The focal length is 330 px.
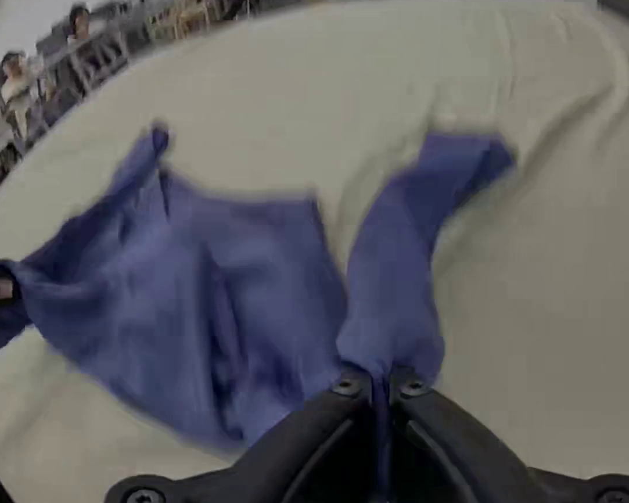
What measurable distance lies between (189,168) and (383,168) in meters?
0.25

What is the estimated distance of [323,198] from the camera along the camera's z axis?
28.6 centimetres

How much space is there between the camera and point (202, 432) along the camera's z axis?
19.7cm

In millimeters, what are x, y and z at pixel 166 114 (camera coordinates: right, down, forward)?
(-298, -255, 572)

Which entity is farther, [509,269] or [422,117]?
[422,117]

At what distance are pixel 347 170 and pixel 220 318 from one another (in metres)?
0.17

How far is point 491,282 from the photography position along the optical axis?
190mm

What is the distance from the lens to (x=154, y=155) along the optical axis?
0.43m

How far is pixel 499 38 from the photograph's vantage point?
455 millimetres

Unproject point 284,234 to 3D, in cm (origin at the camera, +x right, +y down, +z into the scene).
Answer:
(-2.4, -1.3, 26.4)

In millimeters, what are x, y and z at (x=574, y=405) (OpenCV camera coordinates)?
(134, 89, 128)

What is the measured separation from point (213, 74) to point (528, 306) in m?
0.75

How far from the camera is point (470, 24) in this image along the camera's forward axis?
53.6cm

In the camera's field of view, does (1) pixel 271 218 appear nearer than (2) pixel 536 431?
No

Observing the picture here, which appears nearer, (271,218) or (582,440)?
(582,440)

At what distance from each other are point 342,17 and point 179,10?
513.4 cm

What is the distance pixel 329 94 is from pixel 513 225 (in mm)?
319

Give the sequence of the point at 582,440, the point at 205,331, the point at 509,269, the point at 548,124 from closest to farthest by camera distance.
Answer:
the point at 582,440 < the point at 509,269 < the point at 205,331 < the point at 548,124

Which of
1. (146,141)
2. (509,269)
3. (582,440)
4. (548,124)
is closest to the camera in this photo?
(582,440)

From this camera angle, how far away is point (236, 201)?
1.031 feet

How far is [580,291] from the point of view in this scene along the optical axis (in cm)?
16.3

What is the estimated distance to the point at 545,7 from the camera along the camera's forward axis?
22.53 inches

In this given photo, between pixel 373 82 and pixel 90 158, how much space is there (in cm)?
57.1
